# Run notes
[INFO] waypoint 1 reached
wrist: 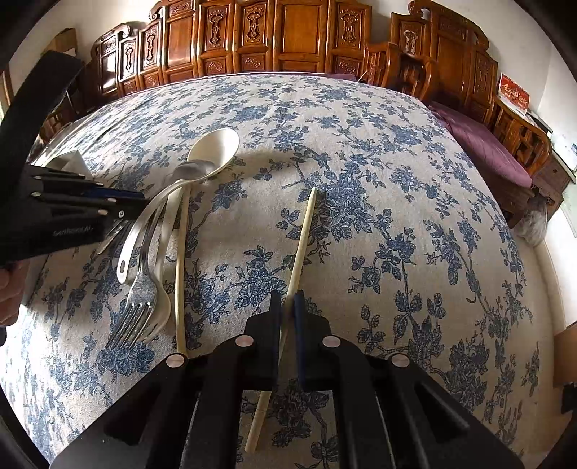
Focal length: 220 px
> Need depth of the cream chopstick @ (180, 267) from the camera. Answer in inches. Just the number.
5.5
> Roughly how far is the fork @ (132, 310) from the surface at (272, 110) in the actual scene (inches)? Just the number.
12.1
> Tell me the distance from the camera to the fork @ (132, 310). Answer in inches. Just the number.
4.6
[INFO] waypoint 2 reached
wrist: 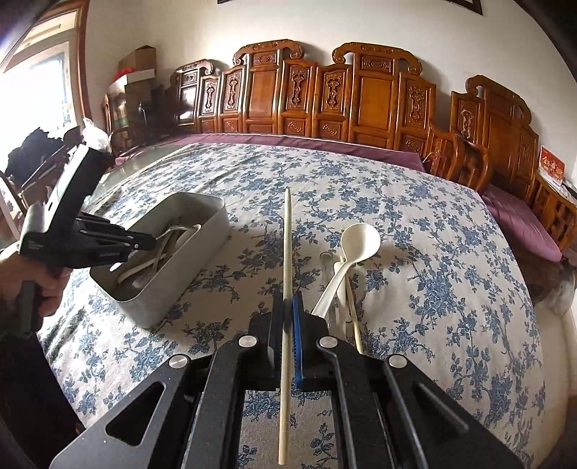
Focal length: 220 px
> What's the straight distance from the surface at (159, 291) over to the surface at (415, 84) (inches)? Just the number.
55.3
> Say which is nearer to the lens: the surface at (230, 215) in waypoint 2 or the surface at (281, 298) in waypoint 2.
surface at (281, 298) in waypoint 2
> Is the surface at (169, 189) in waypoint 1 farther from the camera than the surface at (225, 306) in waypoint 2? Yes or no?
No
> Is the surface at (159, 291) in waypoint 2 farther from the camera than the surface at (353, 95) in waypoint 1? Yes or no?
No
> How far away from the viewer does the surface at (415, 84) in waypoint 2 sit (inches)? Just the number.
32.8
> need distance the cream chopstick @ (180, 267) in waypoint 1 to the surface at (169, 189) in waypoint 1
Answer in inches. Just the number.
2.6
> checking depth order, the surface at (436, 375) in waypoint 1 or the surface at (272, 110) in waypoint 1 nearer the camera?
surface at (436, 375) in waypoint 1
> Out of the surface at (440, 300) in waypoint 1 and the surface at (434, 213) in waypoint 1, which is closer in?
surface at (440, 300) in waypoint 1
